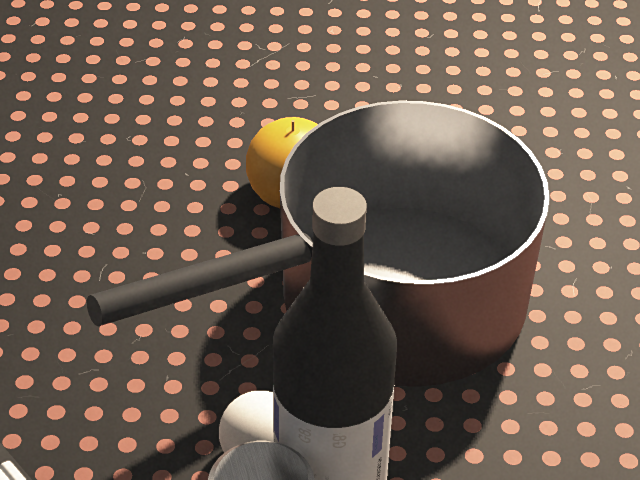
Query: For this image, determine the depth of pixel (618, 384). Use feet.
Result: That's 3.8 ft.
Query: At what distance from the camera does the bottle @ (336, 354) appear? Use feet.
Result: The bottle @ (336, 354) sits about 3.0 ft away.
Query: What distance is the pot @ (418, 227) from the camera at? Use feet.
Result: 4.2 ft or so.
